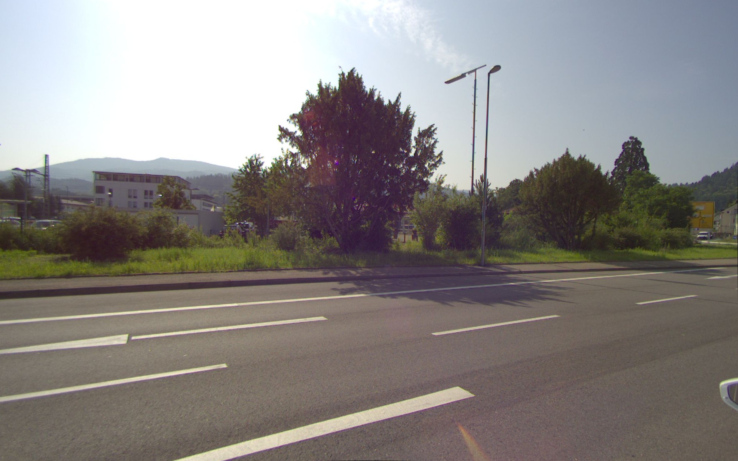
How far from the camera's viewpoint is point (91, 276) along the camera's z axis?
977cm

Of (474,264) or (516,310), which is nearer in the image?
(516,310)

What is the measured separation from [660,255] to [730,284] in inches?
464

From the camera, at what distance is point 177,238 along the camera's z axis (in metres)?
14.4

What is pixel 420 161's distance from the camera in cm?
1703

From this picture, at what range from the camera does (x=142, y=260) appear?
37.6 feet

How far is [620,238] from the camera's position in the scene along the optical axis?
2771 centimetres

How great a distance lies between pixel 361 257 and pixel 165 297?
7.77m

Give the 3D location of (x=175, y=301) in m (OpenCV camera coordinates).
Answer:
(-3.97, 1.33, 7.66)

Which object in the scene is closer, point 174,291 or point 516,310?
point 516,310

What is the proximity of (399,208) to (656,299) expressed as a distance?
11.1 metres

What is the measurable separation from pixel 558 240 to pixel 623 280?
501 inches

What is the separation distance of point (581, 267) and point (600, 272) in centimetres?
175

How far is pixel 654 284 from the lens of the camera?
11819mm

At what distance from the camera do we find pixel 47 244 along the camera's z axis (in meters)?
13.7

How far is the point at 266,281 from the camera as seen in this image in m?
10.9

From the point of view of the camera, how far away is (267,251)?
14.8 meters

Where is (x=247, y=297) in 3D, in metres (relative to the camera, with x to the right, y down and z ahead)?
(-2.75, 1.37, 8.41)

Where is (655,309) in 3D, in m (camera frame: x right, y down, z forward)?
(5.87, 1.51, 7.81)

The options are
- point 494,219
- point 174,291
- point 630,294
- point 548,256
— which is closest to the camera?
point 174,291

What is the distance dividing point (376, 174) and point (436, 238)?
18.3ft

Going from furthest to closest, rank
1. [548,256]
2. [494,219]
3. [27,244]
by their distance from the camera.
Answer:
1. [494,219]
2. [548,256]
3. [27,244]
